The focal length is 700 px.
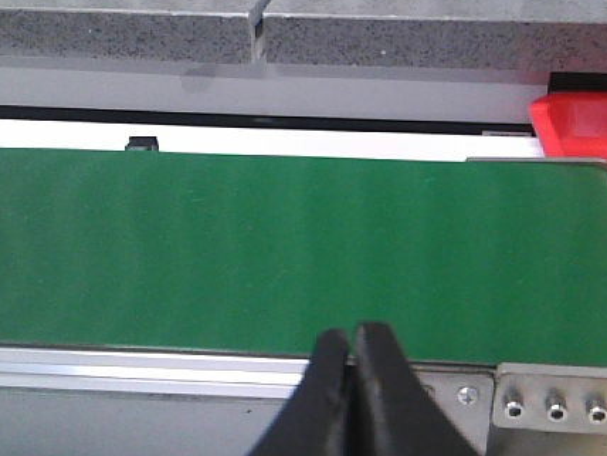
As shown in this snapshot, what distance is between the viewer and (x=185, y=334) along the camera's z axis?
0.875 ft

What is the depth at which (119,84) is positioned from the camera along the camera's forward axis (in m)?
0.57

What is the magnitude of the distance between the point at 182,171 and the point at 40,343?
0.13m

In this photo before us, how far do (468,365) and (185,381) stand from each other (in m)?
0.10

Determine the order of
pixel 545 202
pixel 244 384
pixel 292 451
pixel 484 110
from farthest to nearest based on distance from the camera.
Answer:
pixel 484 110 > pixel 545 202 > pixel 244 384 > pixel 292 451

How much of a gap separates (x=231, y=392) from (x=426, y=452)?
0.19 meters

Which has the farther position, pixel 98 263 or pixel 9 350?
pixel 98 263

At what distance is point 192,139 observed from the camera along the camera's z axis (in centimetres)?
55.3

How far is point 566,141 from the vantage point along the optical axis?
1.703 feet

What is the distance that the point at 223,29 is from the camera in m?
0.51

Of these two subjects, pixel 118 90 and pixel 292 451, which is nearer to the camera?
pixel 292 451

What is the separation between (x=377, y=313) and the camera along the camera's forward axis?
0.27 m

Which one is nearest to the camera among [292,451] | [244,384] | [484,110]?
[292,451]

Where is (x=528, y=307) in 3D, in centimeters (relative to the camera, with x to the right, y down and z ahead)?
(8.7, 3.1, 26.9)

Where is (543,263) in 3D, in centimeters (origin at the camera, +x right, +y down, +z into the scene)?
(10.2, 1.5, 29.2)

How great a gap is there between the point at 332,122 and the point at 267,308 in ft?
1.03

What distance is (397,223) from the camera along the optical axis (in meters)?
0.32

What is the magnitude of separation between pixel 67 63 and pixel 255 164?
0.27m

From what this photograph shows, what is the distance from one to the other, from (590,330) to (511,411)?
0.04 m

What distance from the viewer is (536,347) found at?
0.25 meters

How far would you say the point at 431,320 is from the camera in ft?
0.87

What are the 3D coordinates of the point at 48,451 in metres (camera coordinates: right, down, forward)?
(-0.102, 0.090, 0.297)
